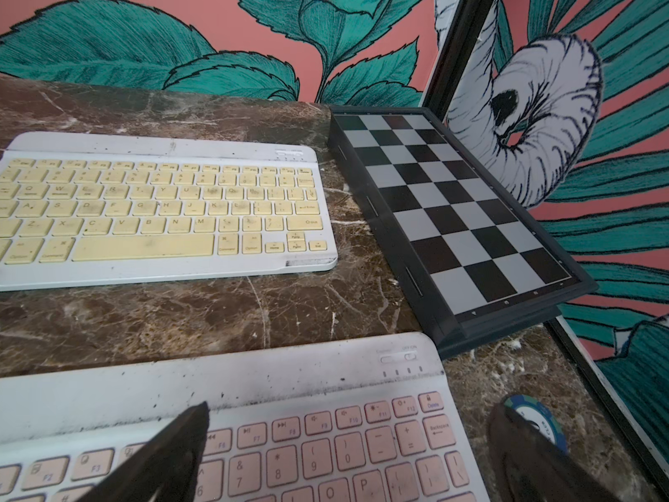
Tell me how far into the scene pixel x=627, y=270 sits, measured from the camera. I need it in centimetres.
The depth is 22.9 centimetres.

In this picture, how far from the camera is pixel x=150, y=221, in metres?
Pixel x=150, y=221 sits about 0.216 metres away.

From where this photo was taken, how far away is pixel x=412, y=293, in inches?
Estimated at 8.0 inches.

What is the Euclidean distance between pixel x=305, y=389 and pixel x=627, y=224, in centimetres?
About 29.1 centimetres.

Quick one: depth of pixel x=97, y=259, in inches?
The camera is 7.5 inches from pixel x=97, y=259.

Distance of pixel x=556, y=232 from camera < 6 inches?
no

